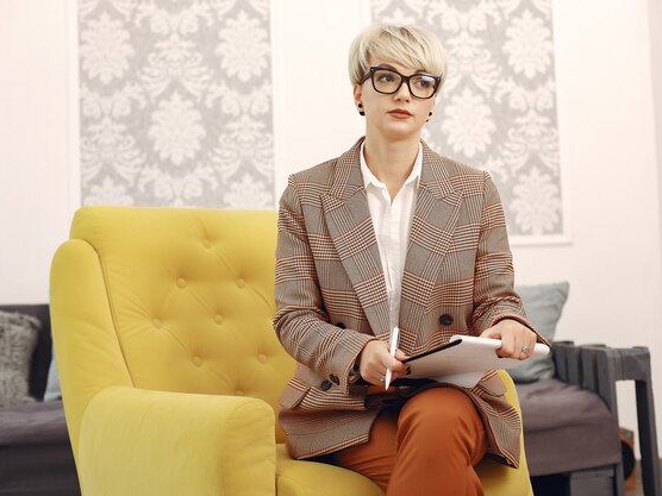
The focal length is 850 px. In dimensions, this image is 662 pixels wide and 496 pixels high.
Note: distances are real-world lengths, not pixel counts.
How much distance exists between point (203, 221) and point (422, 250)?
692 mm

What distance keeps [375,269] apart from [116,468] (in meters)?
0.62

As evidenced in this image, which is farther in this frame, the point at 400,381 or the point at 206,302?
the point at 206,302

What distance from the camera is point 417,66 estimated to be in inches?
66.8

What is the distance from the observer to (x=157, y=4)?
3.45 m

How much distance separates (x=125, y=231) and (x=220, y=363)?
0.39m

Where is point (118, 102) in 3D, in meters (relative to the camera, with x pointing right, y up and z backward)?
(-0.85, 0.58, -3.40)

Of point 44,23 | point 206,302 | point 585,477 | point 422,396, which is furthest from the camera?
point 44,23

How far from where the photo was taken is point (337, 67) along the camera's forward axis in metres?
3.52

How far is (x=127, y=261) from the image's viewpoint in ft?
6.49

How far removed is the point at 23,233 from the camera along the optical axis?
10.8 ft

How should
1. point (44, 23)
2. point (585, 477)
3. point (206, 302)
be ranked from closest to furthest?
point (206, 302), point (585, 477), point (44, 23)

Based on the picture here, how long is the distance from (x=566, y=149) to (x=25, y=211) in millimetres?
2230

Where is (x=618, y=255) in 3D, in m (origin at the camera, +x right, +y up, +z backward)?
(1.24, -0.03, -3.64)

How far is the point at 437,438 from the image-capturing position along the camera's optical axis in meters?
1.38

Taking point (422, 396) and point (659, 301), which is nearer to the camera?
point (422, 396)

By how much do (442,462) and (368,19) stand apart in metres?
2.54

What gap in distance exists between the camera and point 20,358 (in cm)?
295

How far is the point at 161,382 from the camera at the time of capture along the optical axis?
192cm

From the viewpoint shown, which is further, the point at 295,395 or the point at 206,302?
the point at 206,302

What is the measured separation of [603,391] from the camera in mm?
2712

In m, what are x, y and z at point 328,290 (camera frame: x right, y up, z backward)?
(-0.01, -0.09, -1.71)

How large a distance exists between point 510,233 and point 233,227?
174cm
